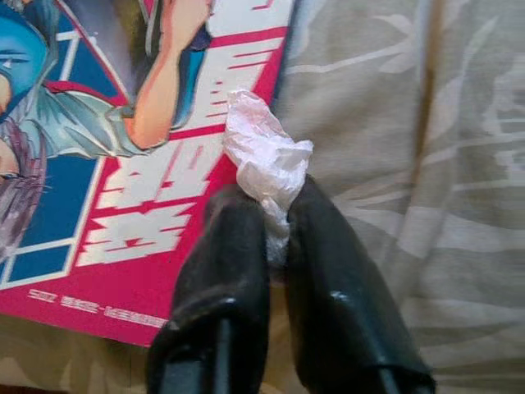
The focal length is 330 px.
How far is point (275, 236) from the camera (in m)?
0.085
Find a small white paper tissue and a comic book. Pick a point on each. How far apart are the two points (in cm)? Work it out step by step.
Small white paper tissue: at (272, 162), depth: about 9.4 cm
Comic book: at (116, 86), depth: about 11.1 cm
Gap in the image plane: about 5.9 cm
Depth gap = 11.1 - 9.4 = 1.7 cm
Straight-line distance = sqrt(gap in the image plane^2 + depth gap^2) = sqrt(5.9^2 + 1.7^2) = 6.1 cm
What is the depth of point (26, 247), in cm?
11.3
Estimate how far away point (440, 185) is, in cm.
9.6
